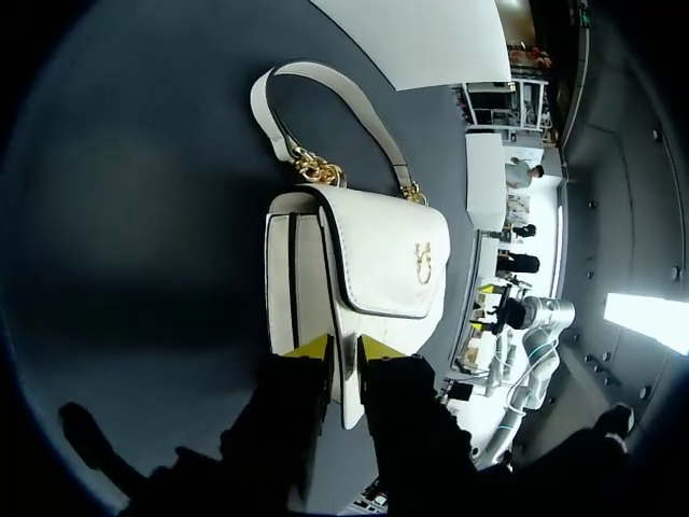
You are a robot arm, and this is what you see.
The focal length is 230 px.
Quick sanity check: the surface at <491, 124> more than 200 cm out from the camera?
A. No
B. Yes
B
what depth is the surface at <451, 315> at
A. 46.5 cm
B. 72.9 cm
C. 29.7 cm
B
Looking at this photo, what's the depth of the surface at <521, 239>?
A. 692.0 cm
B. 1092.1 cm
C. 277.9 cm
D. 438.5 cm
D
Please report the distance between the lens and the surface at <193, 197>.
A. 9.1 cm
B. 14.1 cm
A
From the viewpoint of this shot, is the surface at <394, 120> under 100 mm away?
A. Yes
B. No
B
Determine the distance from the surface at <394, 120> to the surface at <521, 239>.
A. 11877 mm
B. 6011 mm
B
